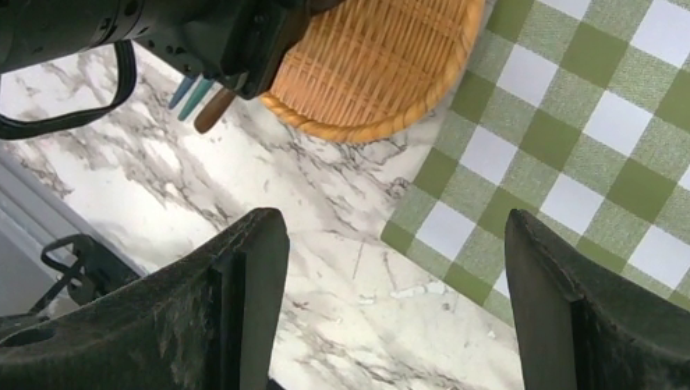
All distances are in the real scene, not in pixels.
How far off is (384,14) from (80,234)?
1.216ft

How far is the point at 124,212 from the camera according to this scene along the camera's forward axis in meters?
0.53

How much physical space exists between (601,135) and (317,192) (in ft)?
0.61

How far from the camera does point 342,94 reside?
34.7cm

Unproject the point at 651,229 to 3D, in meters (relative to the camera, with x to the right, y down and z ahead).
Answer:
(0.148, 0.017, 0.280)

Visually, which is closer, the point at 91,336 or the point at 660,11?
the point at 91,336

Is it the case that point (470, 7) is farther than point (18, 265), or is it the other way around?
point (18, 265)

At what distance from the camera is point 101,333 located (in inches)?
3.08

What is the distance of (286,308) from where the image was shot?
0.44m

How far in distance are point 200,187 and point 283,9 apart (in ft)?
0.77

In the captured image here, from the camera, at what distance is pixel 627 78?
0.873 feet

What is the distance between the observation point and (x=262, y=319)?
0.13 metres

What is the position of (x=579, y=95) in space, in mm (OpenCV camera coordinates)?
(114, -48, 282)

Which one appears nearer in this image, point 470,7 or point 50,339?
point 50,339

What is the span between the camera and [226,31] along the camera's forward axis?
0.25 meters

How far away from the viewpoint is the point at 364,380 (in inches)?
16.59

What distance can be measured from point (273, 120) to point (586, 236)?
0.21m

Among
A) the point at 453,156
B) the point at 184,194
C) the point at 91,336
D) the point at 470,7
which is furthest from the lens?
the point at 184,194

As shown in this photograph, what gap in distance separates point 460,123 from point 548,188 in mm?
58

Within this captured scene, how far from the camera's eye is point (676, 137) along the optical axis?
0.856 ft

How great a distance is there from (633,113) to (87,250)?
46.7cm

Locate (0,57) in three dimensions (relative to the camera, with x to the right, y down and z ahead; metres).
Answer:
(-0.092, -0.037, 0.170)

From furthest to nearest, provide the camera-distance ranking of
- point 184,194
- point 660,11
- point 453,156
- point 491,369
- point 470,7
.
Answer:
1. point 184,194
2. point 491,369
3. point 453,156
4. point 470,7
5. point 660,11
